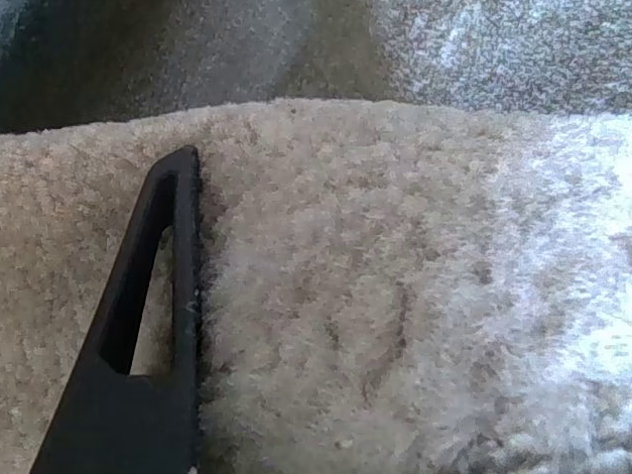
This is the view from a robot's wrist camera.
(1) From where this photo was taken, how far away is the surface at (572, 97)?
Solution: about 28.4 centimeters
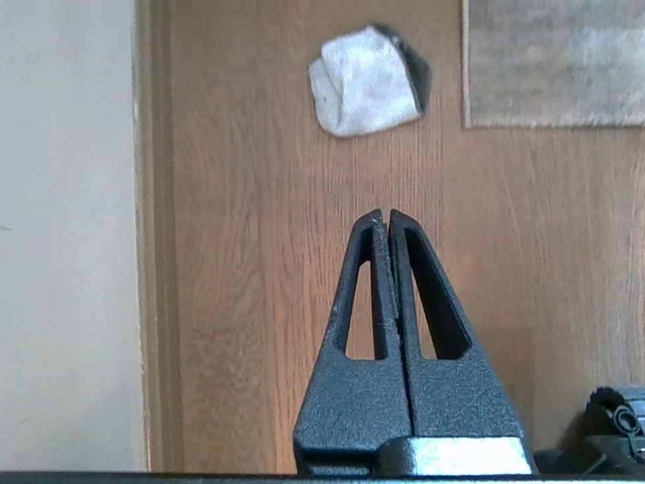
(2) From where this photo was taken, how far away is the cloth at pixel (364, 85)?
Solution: about 55.3 centimeters
